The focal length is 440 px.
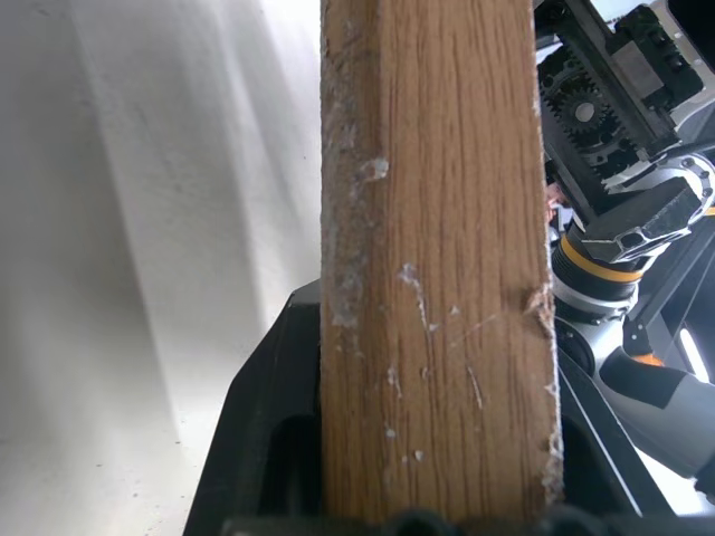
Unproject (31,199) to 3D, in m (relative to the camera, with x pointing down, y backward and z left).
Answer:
(-0.018, -0.111, 0.083)

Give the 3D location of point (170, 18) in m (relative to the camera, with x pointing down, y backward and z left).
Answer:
(-0.106, -0.183, 0.079)

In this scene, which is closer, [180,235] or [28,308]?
[28,308]

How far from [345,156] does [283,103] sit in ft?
0.752

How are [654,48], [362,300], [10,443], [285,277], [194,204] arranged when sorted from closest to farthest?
[362,300] < [10,443] < [654,48] < [194,204] < [285,277]

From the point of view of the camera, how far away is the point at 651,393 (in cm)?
28.6

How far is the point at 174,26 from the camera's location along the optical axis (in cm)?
18.5

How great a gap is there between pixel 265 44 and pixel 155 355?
0.207 metres

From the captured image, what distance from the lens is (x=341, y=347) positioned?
0.193 feet

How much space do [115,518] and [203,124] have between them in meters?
0.148

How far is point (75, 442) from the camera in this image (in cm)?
10.7

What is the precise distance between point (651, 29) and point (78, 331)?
0.185m

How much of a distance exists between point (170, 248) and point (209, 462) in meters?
0.107

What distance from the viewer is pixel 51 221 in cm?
11.5

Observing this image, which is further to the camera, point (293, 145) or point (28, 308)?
point (293, 145)

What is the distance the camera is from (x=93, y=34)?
143mm

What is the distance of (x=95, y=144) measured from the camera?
0.133 meters

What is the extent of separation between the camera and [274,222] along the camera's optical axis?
0.734 feet

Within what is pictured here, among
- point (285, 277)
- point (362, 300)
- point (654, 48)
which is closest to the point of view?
point (362, 300)

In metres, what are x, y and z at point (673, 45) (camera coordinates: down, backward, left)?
(-0.067, -0.129, -0.094)

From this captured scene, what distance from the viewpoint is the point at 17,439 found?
9.6cm

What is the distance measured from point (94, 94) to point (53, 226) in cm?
5.0

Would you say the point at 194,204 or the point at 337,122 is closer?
the point at 337,122
